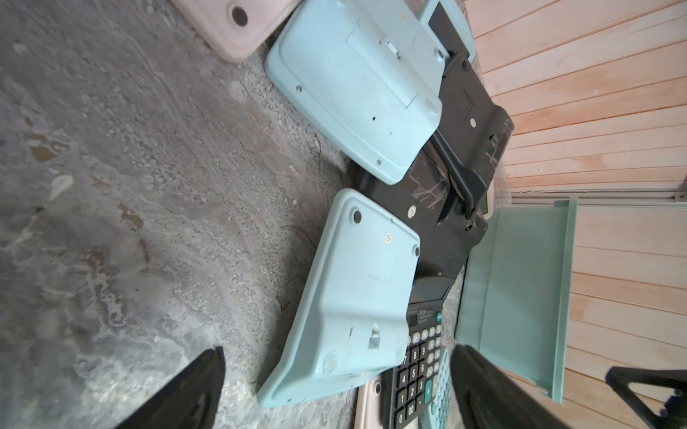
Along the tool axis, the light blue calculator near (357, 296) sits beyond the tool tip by 59 mm.
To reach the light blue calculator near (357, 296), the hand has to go right.
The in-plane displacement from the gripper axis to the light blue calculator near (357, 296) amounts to 13 mm to the right and 27 mm down.
